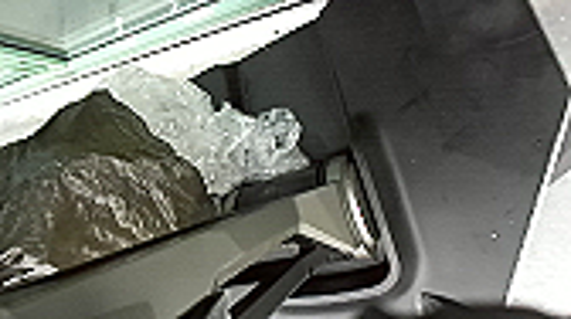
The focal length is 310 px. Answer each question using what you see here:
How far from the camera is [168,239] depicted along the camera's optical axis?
0.166m

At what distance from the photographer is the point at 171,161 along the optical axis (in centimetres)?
33.6

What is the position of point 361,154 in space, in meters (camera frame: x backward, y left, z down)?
(-0.410, -0.104, -0.007)

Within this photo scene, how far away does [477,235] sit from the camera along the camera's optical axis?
0.357 metres

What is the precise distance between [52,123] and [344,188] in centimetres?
33.1

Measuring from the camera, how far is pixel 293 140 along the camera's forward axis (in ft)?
1.396

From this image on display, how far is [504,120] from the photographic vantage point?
34.9 centimetres

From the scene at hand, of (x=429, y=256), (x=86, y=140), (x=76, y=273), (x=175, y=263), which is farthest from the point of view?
(x=429, y=256)

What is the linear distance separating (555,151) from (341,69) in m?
0.264

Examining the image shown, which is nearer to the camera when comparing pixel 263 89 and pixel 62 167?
pixel 62 167

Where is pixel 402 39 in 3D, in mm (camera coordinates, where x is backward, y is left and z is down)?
(-398, -154, -158)

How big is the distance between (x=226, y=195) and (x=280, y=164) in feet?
0.275

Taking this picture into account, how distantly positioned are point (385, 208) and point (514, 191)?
0.464 ft

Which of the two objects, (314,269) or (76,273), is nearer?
(76,273)

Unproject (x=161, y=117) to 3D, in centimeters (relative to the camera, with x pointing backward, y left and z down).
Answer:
(-37.2, 15.0, -5.2)

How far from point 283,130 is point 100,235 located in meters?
0.247

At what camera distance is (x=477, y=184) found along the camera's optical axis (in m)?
0.359

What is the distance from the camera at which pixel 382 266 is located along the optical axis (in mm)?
380

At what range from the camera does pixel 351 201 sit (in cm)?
34.9

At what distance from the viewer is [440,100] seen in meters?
0.379

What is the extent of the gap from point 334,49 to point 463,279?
34.2 cm

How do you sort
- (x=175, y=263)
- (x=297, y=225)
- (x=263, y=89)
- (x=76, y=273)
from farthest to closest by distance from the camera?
(x=263, y=89) → (x=297, y=225) → (x=175, y=263) → (x=76, y=273)

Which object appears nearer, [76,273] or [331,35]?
[76,273]
